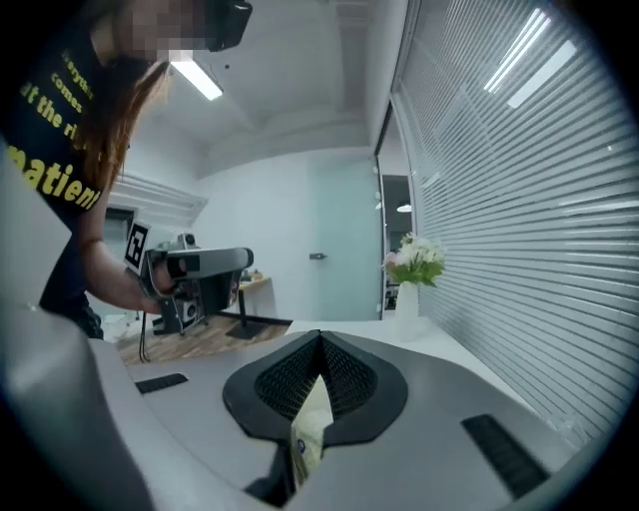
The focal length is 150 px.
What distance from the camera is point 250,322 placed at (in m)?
2.220

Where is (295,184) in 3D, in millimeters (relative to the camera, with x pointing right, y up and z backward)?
(-347, 982, -1922)

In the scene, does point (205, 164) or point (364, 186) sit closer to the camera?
point (364, 186)

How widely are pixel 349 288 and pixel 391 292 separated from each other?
71.9 centimetres

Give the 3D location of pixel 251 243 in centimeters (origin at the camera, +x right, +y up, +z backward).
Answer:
(-102.0, 19.6, -210.1)

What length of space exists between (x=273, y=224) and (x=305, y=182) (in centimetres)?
71.8

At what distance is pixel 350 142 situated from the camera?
1.864m

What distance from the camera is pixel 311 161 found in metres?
1.859

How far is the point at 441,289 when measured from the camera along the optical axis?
61.8 cm

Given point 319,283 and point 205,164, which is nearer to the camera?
point 319,283

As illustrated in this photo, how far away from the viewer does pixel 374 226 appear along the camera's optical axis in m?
1.808

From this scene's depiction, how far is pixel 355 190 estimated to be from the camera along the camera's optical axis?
180.1 cm

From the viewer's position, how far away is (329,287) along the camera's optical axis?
1.953 meters

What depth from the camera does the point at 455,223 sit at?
513 mm

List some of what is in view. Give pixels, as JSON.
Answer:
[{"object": "white slatted blinds", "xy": [519, 201]}]

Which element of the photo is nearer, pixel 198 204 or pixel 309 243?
pixel 309 243

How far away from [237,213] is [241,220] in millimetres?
143

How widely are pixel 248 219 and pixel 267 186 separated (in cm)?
55.8
